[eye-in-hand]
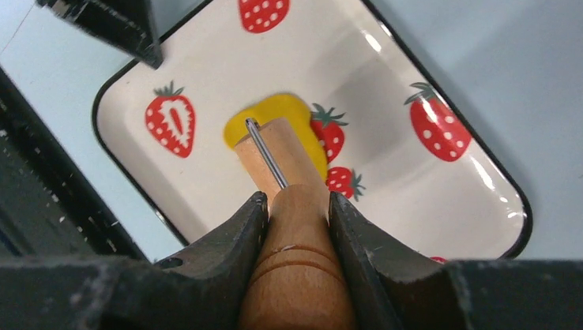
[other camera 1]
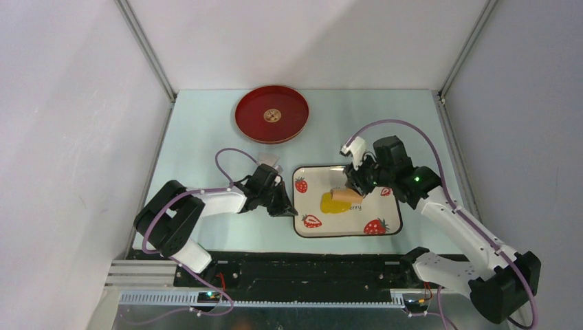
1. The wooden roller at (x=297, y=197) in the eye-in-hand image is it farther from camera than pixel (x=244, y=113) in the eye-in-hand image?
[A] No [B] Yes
[A]
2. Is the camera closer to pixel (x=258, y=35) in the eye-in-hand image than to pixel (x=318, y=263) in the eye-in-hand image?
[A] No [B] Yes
[A]
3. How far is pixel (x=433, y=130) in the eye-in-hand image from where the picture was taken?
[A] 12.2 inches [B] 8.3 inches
[A]
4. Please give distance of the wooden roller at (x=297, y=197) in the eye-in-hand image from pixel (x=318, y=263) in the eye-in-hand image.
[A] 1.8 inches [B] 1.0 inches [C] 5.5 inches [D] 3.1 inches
[A]
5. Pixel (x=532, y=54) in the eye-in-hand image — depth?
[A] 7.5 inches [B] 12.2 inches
[B]
